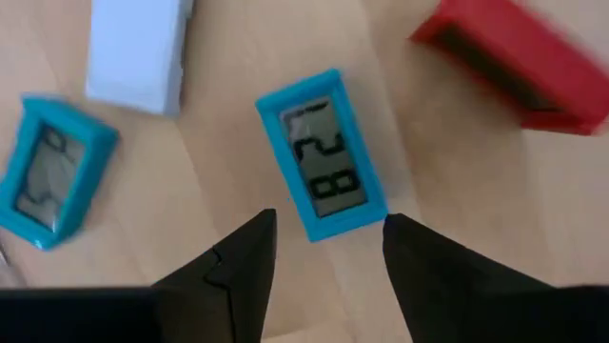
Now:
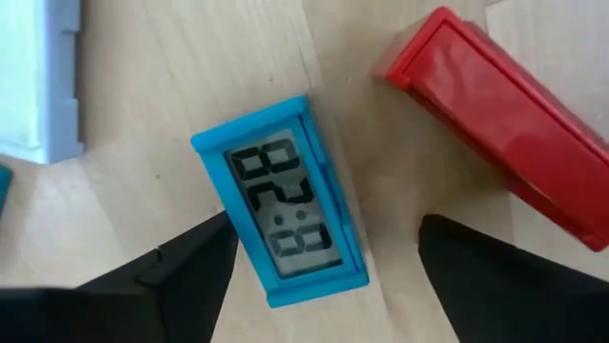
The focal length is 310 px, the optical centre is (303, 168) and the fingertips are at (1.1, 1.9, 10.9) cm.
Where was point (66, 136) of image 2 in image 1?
[173, 97]
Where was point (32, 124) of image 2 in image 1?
[154, 86]
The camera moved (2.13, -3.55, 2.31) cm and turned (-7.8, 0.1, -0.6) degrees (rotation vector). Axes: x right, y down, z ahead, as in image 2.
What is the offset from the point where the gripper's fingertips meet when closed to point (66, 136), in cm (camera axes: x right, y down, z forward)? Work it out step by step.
In image 1: (173, 97)
Lens distortion: small
Corrected for the turn = (173, 97) rotated by (7.8, -0.1, 0.6) degrees = (168, 49)
Parallax in x = 168 − 66 = 102 px
Pixels from centre = 168 − 303 = -135 px
Depth = (focal length × move right − pixels from centre × move ahead) / parallax = (310 × 2.13 − (-135) × 2.31) / 102 = (660.3 − (-311.85)) / 102 = 972.15 / 102 = 9.5 cm
Right of the camera = (x − centre x) × depth / focal length = (66 − 303) × 9.5 / 310 = -7.3 cm
Down from the camera = (y − centre y) × depth / focal length = (136 − 168) × 9.5 / 310 = -1.0 cm
From the fingertips = (right, down, depth) − fingertips = (-7.3, -1.0, 9.5) − (1.1, 1.9, 10.9) = (-8.4, -2.9, -1.4) cm
Between the fingers? no
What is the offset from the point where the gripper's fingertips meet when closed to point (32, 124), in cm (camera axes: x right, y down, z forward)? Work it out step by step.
In image 1: (154, 86)
Lens distortion: small
Corrected for the turn = (154, 86) rotated by (7.8, -0.1, 0.6) degrees = (147, 37)
Parallax in x = 147 − 32 = 115 px
Pixels from centre = 147 − 303 = -156 px
Depth = (focal length × move right − pixels from centre × move ahead) / parallax = (310 × 2.13 − (-156) × 2.31) / 115 = (660.3 − (-360.36)) / 115 = 1020.66 / 115 = 8.9 cm
Right of the camera ≈ -7.9 cm
Down from the camera ≈ -1.3 cm
From the fingertips = (right, down, depth) − fingertips = (-7.9, -1.3, 8.9) − (1.1, 1.9, 10.9) = (-9.0, -3.2, -2.0) cm
Between the fingers? no
